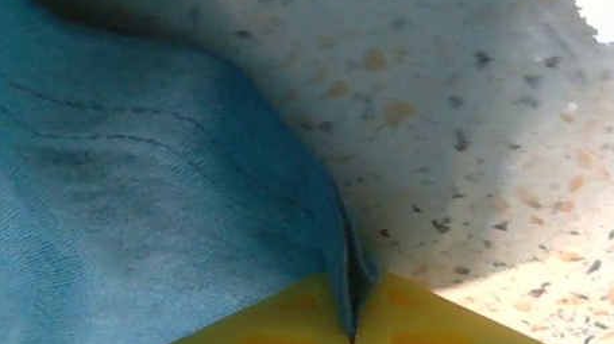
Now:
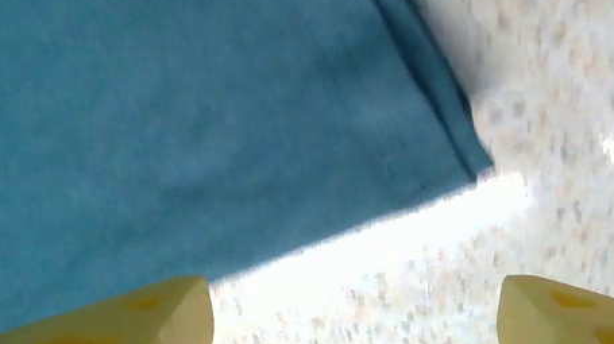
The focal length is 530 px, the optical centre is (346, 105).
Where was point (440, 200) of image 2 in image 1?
out of view
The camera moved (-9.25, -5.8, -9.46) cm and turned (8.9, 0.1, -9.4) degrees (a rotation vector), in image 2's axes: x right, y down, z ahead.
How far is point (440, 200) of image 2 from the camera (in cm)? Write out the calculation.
Match in image 1: out of view, so can't triangulate
Depth by eye ~ 15.6 cm
